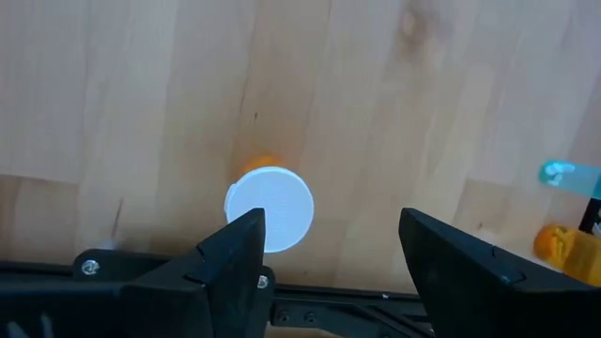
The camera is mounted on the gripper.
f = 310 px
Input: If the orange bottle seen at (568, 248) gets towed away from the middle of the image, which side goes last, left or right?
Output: left
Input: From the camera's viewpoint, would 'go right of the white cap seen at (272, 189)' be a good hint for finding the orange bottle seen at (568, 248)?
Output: yes
